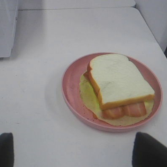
Could you work out how far sideways the hand must move to line up with the pink plate seen at [69, 90]?

0.004m to the left

how much further does the gripper need to advance to be level with the pink plate seen at [69, 90]

approximately 0.324m

